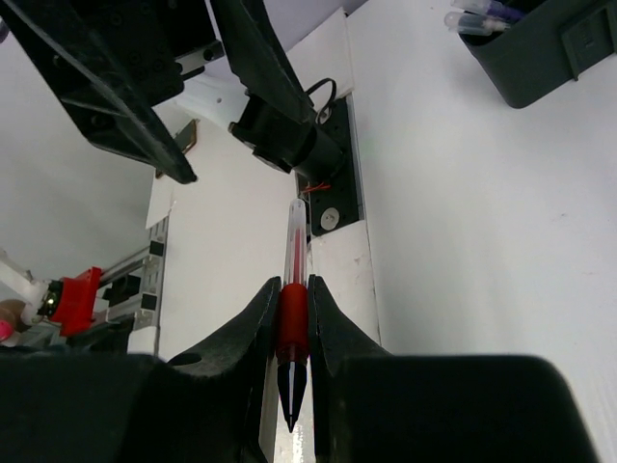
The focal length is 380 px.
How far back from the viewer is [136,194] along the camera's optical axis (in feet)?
3.903

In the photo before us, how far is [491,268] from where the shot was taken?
0.339m

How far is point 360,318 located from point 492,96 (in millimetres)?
270

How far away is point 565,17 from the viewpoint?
28.5 cm

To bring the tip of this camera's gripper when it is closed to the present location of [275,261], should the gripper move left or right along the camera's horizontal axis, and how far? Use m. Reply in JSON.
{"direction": "left", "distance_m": 0.045}

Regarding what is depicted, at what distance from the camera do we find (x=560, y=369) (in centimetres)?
28.3

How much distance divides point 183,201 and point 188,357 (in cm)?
78.2

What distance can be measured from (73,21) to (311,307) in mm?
141

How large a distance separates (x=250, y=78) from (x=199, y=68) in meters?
0.042

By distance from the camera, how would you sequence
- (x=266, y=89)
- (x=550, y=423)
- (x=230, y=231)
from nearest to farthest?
(x=550, y=423) → (x=266, y=89) → (x=230, y=231)

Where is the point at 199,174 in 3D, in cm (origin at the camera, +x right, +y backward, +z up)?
(-23.3, -79.5, 12.6)

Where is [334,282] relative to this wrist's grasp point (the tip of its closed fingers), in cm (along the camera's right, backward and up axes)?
(3.3, -30.9, -3.8)

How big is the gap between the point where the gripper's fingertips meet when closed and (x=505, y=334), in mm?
245

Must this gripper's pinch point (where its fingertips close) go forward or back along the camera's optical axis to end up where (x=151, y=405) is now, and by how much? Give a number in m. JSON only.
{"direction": "back", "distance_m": 0.114}

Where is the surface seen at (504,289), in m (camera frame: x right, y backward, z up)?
(0.167, -0.326, -0.048)

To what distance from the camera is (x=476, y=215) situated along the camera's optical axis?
14.30 inches

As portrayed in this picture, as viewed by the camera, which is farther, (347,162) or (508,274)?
(347,162)

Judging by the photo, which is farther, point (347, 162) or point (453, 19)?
point (347, 162)

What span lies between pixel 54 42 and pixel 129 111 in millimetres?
36

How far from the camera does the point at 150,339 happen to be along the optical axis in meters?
0.714

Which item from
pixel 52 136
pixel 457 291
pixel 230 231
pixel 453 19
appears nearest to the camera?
pixel 453 19

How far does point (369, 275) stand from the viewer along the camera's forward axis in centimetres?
42.6

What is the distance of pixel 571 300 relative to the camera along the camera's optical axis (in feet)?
0.955

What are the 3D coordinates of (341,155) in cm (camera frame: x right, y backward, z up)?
(4.0, -48.9, 10.1)

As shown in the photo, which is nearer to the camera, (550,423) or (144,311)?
(550,423)

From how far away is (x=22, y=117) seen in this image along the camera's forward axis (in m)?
0.868

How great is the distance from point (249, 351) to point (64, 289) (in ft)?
3.212
